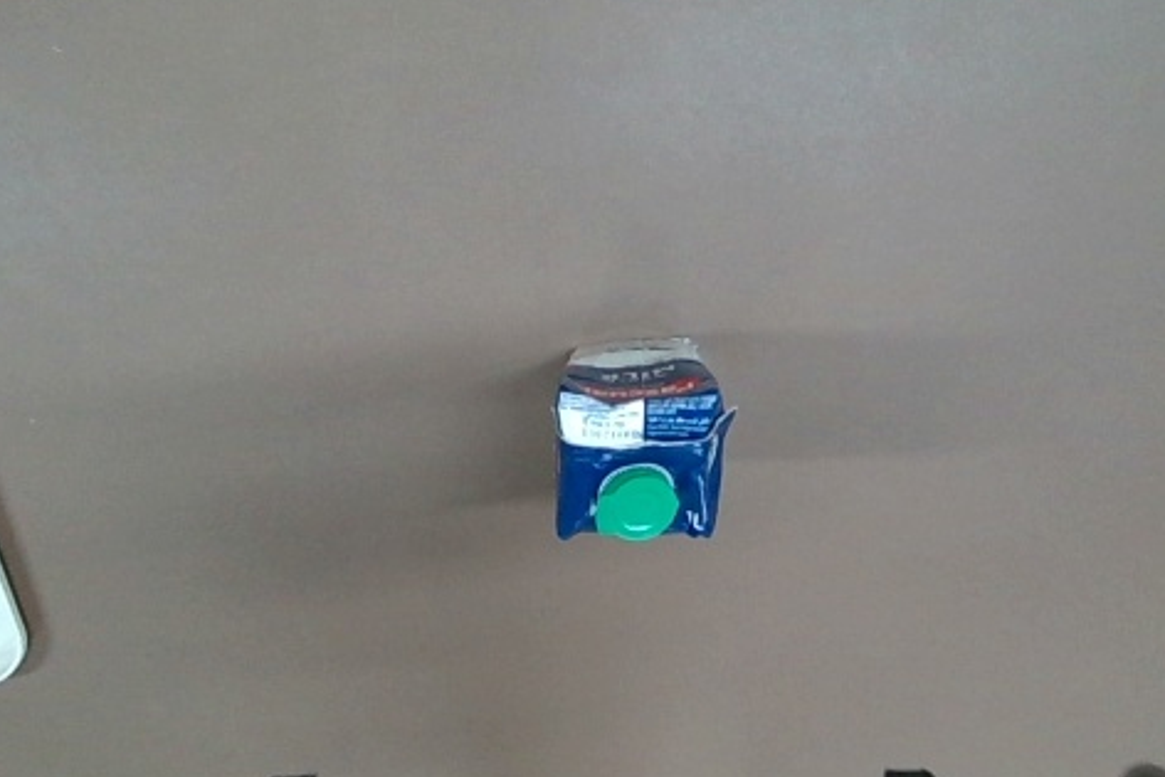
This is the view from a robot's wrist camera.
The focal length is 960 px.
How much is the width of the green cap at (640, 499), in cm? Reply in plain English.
For the green cap at (640, 499), the width is 3.4 centimeters.
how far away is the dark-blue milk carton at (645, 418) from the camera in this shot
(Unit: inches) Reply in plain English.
The dark-blue milk carton at (645, 418) has a depth from the camera of 15.4 inches.
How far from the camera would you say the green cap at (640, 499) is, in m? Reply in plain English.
Relative to the camera, the green cap at (640, 499) sits at a depth of 0.395 meters.
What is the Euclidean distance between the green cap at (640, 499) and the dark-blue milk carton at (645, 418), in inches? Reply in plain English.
The green cap at (640, 499) and the dark-blue milk carton at (645, 418) sit about 1.3 inches from each other.
